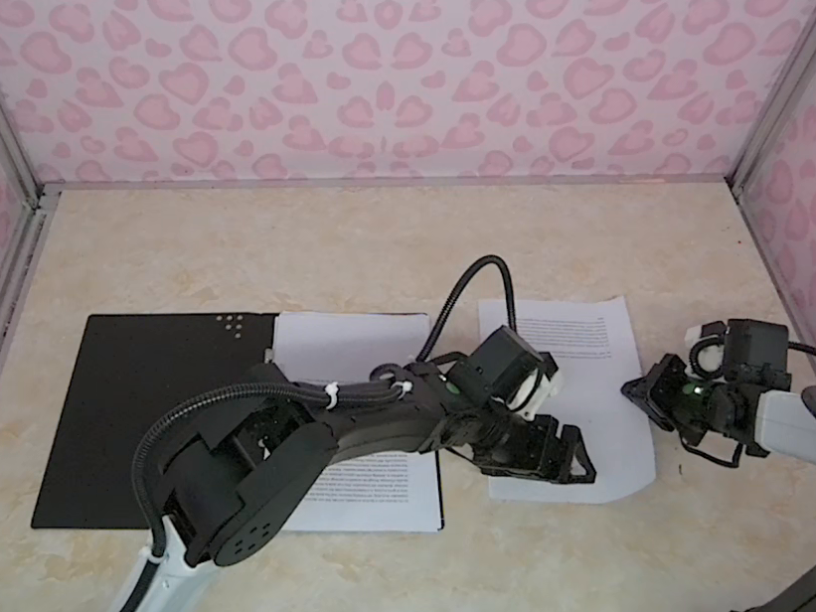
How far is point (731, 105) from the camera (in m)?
1.16
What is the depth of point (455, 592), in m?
0.83
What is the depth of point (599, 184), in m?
1.25
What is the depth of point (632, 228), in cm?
117.8
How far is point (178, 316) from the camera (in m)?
1.09
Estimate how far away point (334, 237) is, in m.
1.17
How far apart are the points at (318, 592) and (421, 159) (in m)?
0.69
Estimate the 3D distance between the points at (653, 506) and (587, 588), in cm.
13.9
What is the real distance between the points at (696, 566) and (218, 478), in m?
0.61
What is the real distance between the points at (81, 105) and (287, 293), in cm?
43.6
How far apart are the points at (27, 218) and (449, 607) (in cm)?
90.5
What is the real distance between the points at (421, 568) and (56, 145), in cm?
85.5
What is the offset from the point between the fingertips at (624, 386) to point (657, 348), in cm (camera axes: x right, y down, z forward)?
6.5, -4.4, 5.2
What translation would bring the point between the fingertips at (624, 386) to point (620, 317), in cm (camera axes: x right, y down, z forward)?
2.2, -8.4, 7.4
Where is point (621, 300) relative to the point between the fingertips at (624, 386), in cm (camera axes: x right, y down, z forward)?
2.9, -10.7, 8.9
